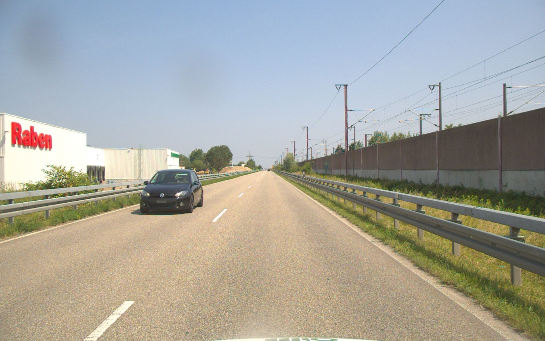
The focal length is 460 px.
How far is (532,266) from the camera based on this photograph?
5.36 meters

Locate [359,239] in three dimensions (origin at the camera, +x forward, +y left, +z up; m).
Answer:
(10.16, -1.84, -1.53)

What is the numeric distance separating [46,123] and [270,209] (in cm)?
4725

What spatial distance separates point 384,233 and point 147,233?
218 inches

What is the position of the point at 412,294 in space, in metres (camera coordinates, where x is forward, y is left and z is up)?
(5.75, -1.69, -1.52)

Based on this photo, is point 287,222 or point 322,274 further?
point 287,222

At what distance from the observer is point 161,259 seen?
7.67 meters

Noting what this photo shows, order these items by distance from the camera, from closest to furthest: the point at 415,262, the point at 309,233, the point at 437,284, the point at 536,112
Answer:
the point at 437,284
the point at 415,262
the point at 309,233
the point at 536,112

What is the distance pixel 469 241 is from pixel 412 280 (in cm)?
132

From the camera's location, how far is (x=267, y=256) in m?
8.11

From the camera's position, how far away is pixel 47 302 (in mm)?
5232

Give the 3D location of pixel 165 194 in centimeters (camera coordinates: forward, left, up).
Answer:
(1653, 403, -91)

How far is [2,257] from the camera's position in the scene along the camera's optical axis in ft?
26.3

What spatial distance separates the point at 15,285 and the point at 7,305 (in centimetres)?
94

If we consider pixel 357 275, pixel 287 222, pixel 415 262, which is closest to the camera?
pixel 357 275

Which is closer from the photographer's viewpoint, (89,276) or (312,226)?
(89,276)

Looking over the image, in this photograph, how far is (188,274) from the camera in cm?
671

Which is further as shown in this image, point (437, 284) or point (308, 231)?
point (308, 231)

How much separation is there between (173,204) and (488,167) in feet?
47.4

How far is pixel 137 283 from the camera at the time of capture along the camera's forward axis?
240 inches

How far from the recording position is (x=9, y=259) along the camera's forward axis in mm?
7784

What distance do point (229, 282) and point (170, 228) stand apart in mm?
5916

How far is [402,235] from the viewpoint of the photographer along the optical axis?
10.3 m
